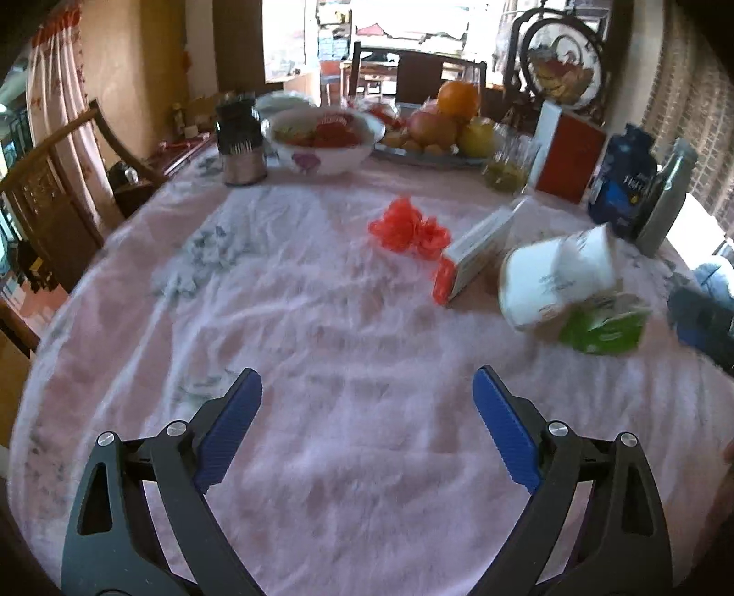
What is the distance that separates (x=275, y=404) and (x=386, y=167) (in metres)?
0.319

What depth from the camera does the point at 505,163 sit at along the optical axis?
0.308m

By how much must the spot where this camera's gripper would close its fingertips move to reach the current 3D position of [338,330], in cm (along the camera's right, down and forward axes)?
(-1.9, -1.0, 5.5)

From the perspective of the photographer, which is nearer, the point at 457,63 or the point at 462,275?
the point at 462,275

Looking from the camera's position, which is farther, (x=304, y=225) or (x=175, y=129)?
(x=175, y=129)

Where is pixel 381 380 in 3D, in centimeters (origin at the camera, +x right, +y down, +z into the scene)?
(0.8, 5.3, 16.4)

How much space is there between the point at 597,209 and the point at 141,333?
0.570 meters

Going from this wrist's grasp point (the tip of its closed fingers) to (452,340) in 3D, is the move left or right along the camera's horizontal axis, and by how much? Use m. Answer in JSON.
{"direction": "right", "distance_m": 0.058}

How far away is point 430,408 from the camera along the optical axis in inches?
6.04

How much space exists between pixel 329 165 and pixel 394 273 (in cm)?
15.3

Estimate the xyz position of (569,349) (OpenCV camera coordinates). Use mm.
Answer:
(163, 46, 182)

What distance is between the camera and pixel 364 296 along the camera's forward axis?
0.205m

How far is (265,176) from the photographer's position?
0.328m

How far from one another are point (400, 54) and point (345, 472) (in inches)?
48.86

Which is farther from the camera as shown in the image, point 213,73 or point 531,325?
point 213,73

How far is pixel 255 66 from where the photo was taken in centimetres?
146.0

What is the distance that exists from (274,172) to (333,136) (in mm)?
91

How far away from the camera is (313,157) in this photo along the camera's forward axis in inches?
10.50

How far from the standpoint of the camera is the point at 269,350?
0.171m

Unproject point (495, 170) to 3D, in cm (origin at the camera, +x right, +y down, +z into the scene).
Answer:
(17.0, -16.3, 32.1)

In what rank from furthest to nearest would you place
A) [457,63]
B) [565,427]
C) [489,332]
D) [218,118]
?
[457,63] → [218,118] → [489,332] → [565,427]

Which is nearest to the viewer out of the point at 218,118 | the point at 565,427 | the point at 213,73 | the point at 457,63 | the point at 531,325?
the point at 565,427

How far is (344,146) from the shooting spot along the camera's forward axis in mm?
318

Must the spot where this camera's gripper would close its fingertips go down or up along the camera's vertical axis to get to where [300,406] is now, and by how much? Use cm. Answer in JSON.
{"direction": "down", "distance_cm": 3.1}

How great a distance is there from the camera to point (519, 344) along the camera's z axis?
0.185 m

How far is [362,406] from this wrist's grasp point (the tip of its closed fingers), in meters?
0.038

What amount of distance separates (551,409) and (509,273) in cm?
10.1
